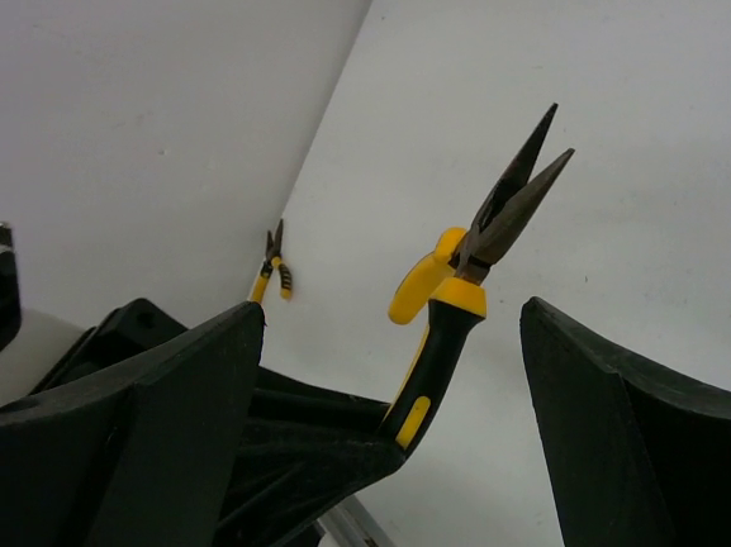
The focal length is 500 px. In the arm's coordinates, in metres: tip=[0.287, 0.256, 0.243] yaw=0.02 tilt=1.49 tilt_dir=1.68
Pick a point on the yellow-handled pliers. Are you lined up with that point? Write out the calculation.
Yellow-handled pliers: pixel (446, 280)
Spot straight below the gripper: (685, 427)
Error right in the picture ≈ -0.008 m
Error up in the picture ≈ 0.027 m
Picture right, in the arm's axes = (cos(yaw), sin(yaw)) = (cos(0.02), sin(0.02)) = (1.000, 0.020)
Picture up, in the arm's axes = (-sin(yaw), cos(yaw)) = (-0.020, 1.000)
Move = error right × picture right + error up × picture up = -0.008 × (1.000, 0.020) + 0.027 × (-0.020, 1.000) = (-0.009, 0.027) m
Target = tip + move = (0.287, 0.256) + (-0.009, 0.027) = (0.278, 0.283) m
Length of the move = √((-0.009)² + 0.027²) = 0.028 m
Lined up (within 0.02 m)? 0.028 ≥ 0.02, so no
